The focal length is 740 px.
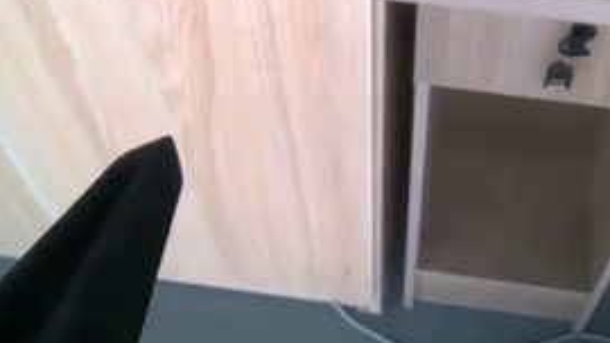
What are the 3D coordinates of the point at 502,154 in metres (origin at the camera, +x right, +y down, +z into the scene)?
(0.322, -0.026, 1.174)

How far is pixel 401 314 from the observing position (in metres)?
1.168

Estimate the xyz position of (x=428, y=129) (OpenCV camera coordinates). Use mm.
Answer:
(139, -46, 821)

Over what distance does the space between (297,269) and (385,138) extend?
31.7 cm

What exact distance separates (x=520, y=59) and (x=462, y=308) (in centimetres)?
59.8

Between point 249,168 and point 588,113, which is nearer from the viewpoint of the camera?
point 249,168

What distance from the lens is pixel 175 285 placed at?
1.236m

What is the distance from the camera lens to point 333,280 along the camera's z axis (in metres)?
1.055

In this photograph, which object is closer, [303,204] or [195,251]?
[303,204]

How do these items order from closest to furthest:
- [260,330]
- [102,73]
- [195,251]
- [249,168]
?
1. [102,73]
2. [249,168]
3. [195,251]
4. [260,330]

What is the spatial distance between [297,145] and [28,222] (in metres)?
0.496

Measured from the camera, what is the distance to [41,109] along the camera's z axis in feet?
2.811

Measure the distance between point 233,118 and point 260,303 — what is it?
48.7cm

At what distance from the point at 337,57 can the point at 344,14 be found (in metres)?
0.055

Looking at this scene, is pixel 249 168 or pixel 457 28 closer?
pixel 457 28

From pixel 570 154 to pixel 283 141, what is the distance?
577 millimetres

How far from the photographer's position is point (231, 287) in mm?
1133

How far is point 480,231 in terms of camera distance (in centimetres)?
109.8

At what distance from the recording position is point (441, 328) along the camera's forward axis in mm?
1149

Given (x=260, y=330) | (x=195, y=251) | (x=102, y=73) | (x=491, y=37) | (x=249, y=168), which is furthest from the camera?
(x=260, y=330)

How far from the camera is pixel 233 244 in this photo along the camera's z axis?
1.021 meters

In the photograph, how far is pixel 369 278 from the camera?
103.1 centimetres

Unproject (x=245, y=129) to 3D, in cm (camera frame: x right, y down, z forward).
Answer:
(-6.4, -4.4, 81.1)
